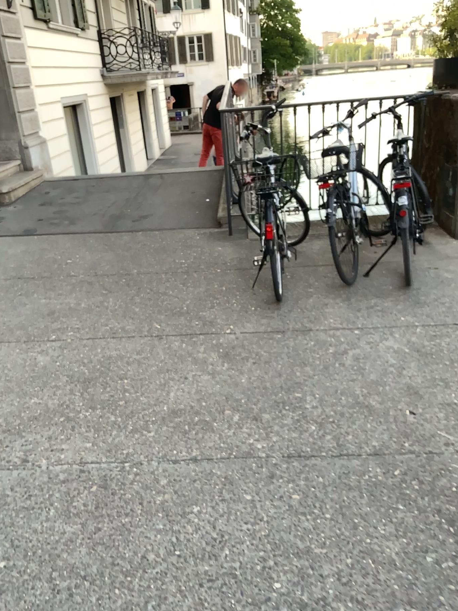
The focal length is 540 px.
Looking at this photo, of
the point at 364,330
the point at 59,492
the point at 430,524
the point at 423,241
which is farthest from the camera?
the point at 423,241

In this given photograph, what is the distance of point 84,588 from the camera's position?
165 cm

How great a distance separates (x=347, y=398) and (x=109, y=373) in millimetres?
1208

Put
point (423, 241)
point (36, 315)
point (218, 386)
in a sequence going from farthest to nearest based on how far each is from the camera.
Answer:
point (423, 241) → point (36, 315) → point (218, 386)

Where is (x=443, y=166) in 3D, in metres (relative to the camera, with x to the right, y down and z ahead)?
(1.85, -1.20, 4.68)

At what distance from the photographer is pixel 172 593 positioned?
1.62 metres

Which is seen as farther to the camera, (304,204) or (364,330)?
(304,204)

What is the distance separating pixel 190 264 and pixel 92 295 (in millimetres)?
874

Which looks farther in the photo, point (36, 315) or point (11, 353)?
point (36, 315)

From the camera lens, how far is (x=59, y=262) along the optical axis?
4.59 metres

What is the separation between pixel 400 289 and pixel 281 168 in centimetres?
114

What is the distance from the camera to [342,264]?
13.5 ft

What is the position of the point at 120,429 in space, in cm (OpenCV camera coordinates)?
(-48, 54, 238)

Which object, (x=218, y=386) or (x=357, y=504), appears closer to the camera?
(x=357, y=504)

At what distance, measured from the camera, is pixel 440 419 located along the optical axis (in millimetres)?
2315

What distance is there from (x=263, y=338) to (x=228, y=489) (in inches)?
47.4

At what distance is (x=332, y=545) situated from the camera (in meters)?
1.74

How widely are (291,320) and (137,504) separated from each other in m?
1.63

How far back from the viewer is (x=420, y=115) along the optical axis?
4715mm

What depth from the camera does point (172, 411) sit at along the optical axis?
2.48 m

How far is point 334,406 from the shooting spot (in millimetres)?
2446

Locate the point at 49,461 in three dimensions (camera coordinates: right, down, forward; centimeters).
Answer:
(-73, 63, 220)

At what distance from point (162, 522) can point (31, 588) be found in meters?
0.45
